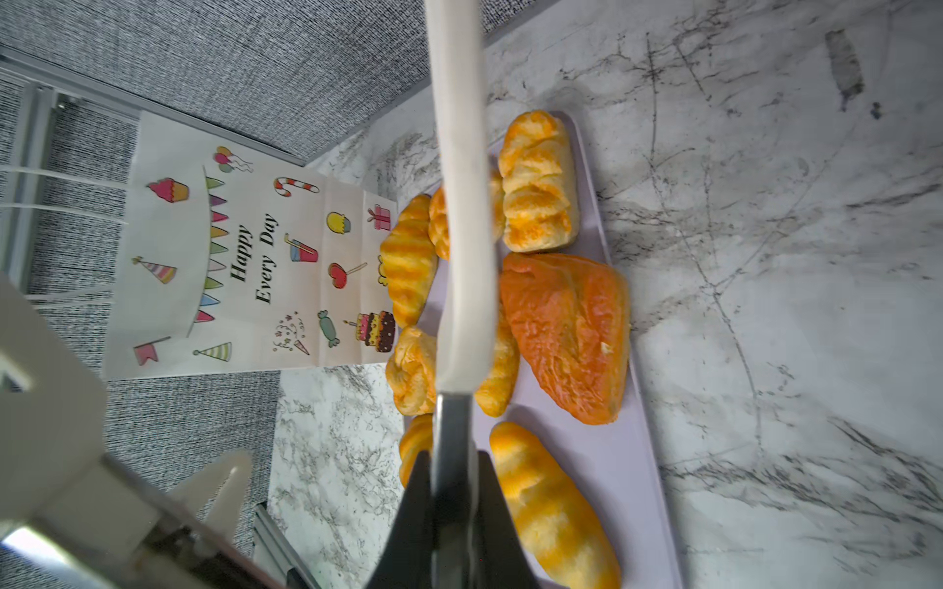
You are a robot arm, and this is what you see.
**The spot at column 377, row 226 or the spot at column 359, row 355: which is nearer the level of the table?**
the spot at column 377, row 226

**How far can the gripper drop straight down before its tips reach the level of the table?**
19.8 cm

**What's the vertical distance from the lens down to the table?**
27.0 cm

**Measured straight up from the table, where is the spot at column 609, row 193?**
0.0 cm

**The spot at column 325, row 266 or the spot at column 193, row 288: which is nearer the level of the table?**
the spot at column 325, row 266

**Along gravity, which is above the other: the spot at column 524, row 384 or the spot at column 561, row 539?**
the spot at column 561, row 539

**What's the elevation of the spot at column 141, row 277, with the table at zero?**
25.6 cm

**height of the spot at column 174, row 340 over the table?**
23.0 cm

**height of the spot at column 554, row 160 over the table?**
4.1 cm

